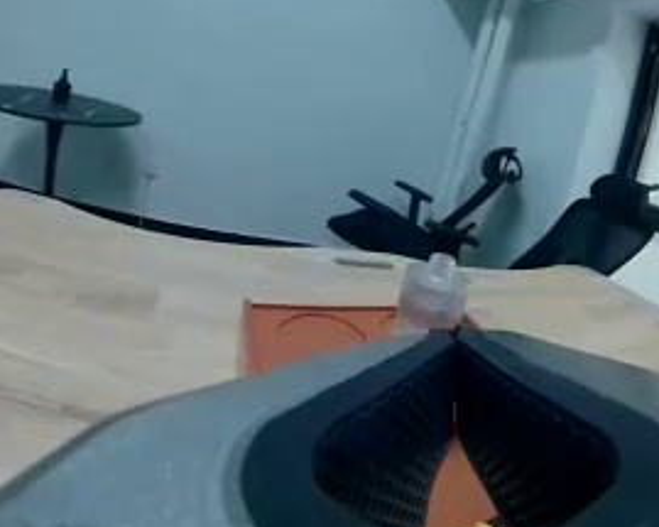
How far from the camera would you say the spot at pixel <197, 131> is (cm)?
about 205.1 centimeters

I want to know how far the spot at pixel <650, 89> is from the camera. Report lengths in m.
about 1.099 meters

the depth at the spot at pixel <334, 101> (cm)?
about 206.7 centimeters

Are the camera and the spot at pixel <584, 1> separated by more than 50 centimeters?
yes

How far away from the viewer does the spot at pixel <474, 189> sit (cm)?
about 189.7 centimeters

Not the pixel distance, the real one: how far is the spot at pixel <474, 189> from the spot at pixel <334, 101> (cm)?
about 97.5 centimeters

